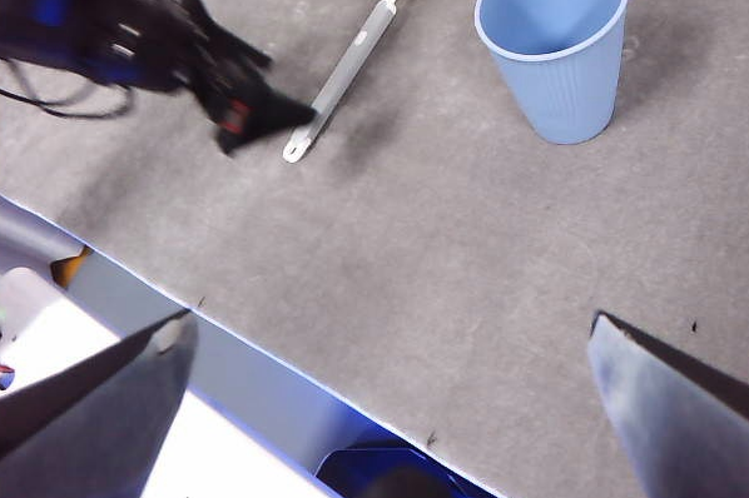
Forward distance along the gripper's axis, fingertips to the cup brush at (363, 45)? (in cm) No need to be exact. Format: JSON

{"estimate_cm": 40}

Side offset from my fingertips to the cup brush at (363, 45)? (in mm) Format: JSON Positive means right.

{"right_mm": -28}

